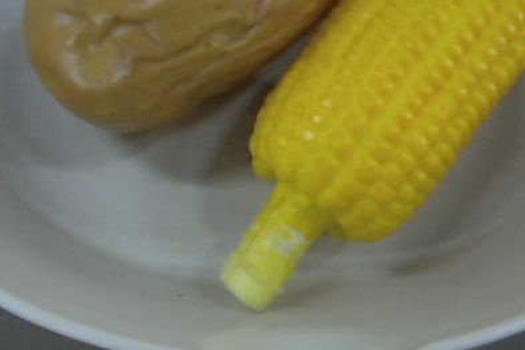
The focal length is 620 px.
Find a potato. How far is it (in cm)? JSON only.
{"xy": [152, 18], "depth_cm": 14.1}
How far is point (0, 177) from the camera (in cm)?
18.1
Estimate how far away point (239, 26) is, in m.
0.15
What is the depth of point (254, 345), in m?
0.15
